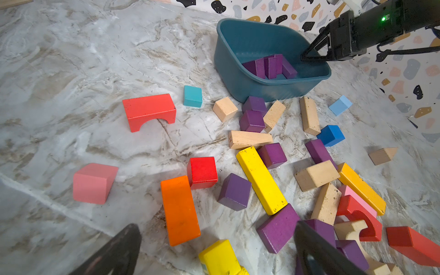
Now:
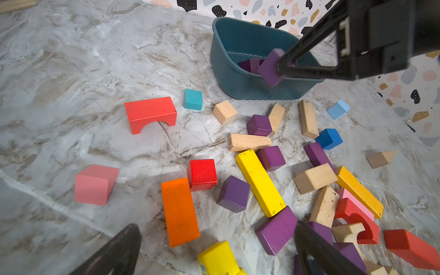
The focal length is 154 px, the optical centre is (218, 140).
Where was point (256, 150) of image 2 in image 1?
[256, 148]
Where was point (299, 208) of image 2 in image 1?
[301, 205]
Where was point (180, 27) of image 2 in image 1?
[179, 23]
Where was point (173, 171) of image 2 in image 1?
[173, 170]
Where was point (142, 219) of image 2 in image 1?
[142, 218]
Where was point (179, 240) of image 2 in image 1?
[179, 239]
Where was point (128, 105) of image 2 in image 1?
[126, 102]
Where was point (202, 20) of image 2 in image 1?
[201, 15]
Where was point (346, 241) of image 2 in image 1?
[349, 239]
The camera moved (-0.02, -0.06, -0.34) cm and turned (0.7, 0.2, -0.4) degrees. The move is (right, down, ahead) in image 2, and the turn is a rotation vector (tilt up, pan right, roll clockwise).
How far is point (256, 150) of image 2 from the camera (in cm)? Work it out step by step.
Match in image 1: (256, 148)
Lens distortion: small
With the camera's turn undone = (256, 148) rotated by (-0.7, -0.2, 0.4) degrees = (255, 150)
Parallax in x = 255 - 256 = -1 px, too small to triangulate
Depth by eye ≈ 24.4 cm
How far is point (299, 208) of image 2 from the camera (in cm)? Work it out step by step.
Match in image 1: (301, 205)
Lens distortion: small, but non-square pixels can throw off triangulation
Depth by eye ≈ 23.2 cm
